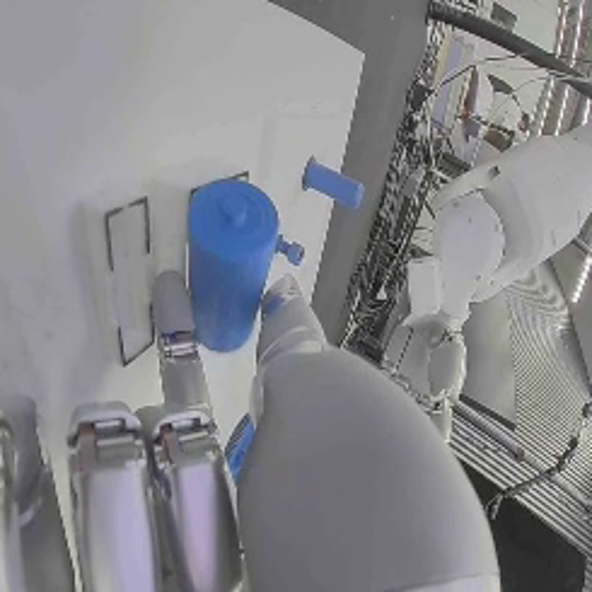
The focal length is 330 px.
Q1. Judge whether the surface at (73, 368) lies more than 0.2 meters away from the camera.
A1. nope

